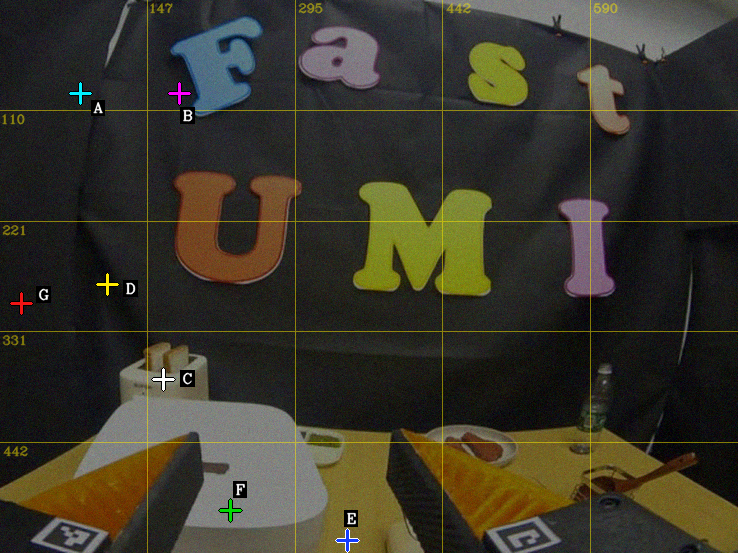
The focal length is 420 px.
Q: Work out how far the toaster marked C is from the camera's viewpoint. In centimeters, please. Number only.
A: 60.5
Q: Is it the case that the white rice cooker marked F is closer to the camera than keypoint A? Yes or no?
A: yes
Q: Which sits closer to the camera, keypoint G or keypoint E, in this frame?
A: keypoint E
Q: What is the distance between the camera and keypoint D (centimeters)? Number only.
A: 86.9
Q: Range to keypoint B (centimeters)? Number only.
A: 91.0
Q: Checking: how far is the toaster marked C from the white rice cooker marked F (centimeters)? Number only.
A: 41.7
